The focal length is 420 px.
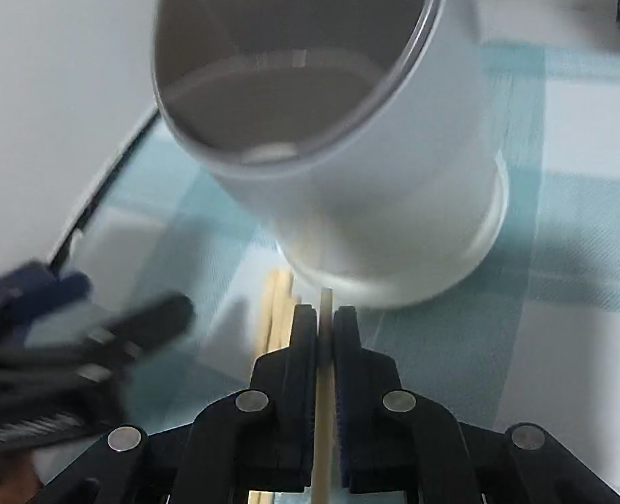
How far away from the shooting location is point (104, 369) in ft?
0.393

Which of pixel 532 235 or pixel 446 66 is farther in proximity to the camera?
pixel 532 235

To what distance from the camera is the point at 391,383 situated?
8.8cm

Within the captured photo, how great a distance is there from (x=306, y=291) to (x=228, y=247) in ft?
0.202

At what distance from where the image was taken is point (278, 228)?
141 millimetres

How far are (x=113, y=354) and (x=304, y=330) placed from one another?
0.069m

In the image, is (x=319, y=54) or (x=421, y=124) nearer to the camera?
(x=421, y=124)

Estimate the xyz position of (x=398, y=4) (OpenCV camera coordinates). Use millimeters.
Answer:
(27, -76, 110)

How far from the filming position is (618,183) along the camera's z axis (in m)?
0.162

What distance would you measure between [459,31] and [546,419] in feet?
0.461

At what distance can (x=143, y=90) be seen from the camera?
103.1cm

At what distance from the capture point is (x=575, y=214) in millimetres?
166

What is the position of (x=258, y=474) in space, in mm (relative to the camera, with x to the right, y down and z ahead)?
(-10, 42, 69)

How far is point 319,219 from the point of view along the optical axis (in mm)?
123

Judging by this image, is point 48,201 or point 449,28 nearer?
point 449,28

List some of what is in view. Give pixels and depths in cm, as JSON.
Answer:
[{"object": "checked cloth", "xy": [618, 229], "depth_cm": 15.3}, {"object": "divided holder", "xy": [355, 148], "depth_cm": 9.5}]

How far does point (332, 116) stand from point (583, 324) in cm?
13.2

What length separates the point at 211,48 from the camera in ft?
0.474
